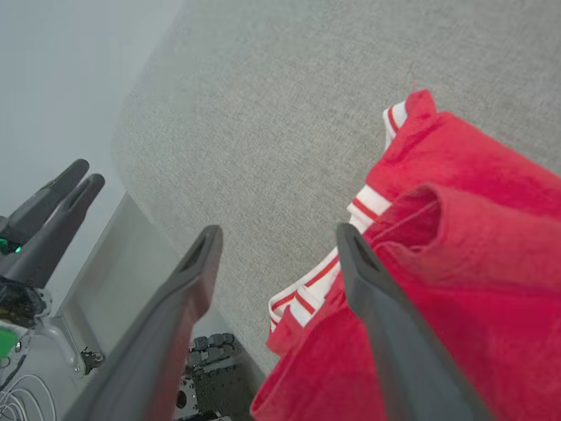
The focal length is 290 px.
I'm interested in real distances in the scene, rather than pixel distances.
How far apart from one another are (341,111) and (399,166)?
0.08 meters

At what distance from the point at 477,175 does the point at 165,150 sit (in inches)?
10.73

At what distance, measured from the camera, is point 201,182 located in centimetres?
26.1

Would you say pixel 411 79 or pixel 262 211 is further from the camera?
pixel 262 211

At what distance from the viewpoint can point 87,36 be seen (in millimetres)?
480

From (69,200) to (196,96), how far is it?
0.16 m

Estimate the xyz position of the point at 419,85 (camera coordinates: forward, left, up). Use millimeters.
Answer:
(182, -86, 78)

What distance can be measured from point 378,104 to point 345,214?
76 mm

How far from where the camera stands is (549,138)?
144mm

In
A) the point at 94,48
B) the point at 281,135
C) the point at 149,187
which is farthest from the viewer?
the point at 94,48

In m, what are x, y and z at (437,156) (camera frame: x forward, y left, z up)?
(0.131, -0.070, 0.024)

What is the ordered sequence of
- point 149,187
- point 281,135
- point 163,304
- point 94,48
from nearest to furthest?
point 163,304
point 281,135
point 149,187
point 94,48

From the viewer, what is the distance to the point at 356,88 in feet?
0.66

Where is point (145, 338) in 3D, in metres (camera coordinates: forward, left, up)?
(0.064, 0.031, -0.029)

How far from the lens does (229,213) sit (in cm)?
23.7

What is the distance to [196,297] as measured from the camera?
0.271ft

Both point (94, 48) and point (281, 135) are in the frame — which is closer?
point (281, 135)

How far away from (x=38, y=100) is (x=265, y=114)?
0.52 meters

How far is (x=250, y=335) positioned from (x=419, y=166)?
0.543ft

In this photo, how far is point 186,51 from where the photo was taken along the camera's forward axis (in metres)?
0.33

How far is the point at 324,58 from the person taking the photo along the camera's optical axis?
0.22 metres

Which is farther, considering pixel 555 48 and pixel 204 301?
pixel 555 48

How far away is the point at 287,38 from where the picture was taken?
24.7 cm
